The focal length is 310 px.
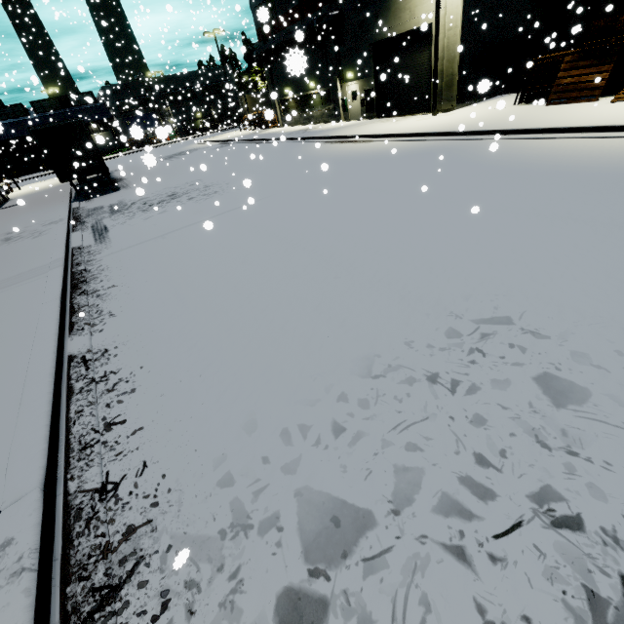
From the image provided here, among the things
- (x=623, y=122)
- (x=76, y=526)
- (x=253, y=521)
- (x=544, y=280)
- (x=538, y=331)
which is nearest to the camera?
(x=253, y=521)

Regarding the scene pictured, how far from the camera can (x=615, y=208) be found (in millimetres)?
5844

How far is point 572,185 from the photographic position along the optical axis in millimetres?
7043

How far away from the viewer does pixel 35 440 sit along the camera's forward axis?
340cm

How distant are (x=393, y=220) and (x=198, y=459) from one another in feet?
20.8

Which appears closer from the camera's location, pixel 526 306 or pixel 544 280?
pixel 526 306

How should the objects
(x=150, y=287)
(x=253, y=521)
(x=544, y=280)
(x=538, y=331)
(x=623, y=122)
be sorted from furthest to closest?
(x=623, y=122) > (x=150, y=287) > (x=544, y=280) > (x=538, y=331) > (x=253, y=521)

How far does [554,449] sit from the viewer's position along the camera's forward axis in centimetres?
262

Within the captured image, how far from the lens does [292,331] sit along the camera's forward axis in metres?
4.57

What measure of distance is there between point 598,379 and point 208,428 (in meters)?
4.03

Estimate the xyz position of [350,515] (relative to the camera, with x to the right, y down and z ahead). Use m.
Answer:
(0.31, 1.63, 2.50)

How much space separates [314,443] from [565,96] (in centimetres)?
1896

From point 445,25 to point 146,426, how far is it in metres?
24.4

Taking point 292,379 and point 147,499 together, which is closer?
point 147,499

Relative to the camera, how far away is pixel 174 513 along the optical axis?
2.78 meters

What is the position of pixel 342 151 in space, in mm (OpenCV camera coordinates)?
(1592, -8313, 16172)

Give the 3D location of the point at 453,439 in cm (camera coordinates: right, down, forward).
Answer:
(130, 116, 285)

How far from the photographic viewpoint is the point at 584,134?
10055 millimetres

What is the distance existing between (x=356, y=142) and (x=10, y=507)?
762 inches

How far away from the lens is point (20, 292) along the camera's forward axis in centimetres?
738

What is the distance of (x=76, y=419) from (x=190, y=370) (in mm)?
1407

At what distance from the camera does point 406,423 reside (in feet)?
10.0

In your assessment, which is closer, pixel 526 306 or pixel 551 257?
pixel 526 306
